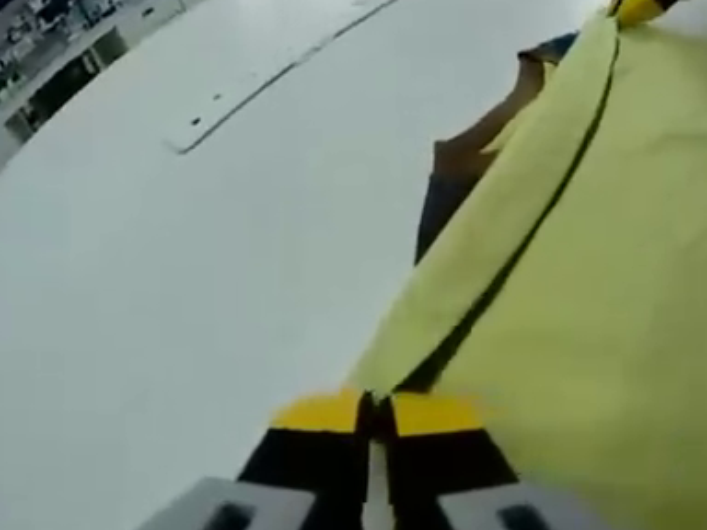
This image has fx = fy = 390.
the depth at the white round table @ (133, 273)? 0.216 meters
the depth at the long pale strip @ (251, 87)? 0.306 meters
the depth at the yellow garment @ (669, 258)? 0.120 meters
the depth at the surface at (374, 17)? 0.338 meters
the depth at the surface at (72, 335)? 0.202 meters
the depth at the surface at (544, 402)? 0.114 meters
